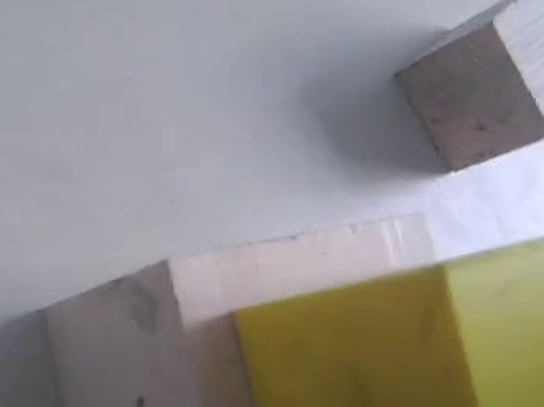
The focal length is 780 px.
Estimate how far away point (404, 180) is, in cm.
31.8
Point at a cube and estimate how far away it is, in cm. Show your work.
Location: (506, 77)
Endpoints: (470, 21), (538, 140)
Apparent span = √((538 - 470)² + (140 - 21)²) = 137 px
Physical span ≈ 5.1 cm
Distance = focal length × physical span / apparent span = 780 × 5.1 / 137 = 29.0 cm
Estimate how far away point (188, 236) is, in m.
0.260
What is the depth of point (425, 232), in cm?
20.6
